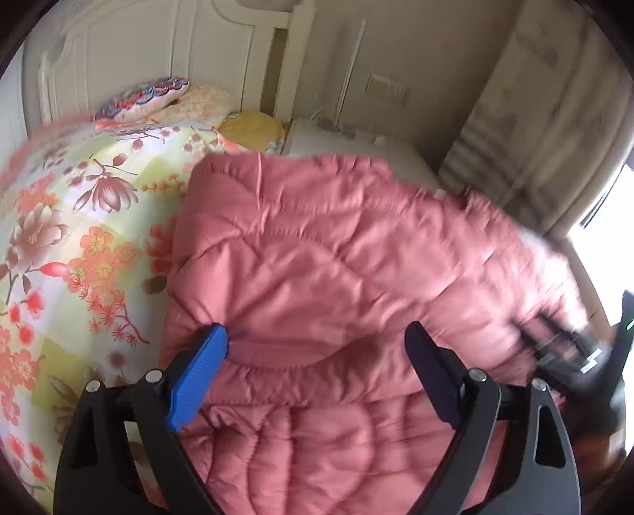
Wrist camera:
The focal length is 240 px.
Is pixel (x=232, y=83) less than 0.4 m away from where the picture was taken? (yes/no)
No
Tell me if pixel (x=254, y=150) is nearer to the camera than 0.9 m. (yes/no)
Yes
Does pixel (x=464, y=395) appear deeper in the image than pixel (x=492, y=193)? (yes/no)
No
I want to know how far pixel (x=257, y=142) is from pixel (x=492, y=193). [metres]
About 0.766 m
